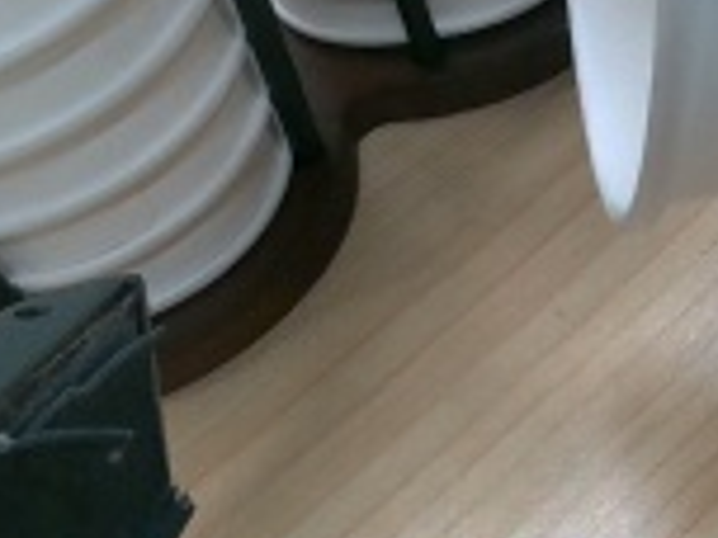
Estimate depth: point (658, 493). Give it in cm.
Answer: around 16.4cm
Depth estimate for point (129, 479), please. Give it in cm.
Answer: around 9.6cm
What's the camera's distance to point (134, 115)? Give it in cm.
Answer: around 18.5cm
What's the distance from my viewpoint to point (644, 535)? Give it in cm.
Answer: around 16.0cm
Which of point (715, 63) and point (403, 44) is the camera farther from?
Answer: point (403, 44)
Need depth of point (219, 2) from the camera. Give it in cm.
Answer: around 19.5cm
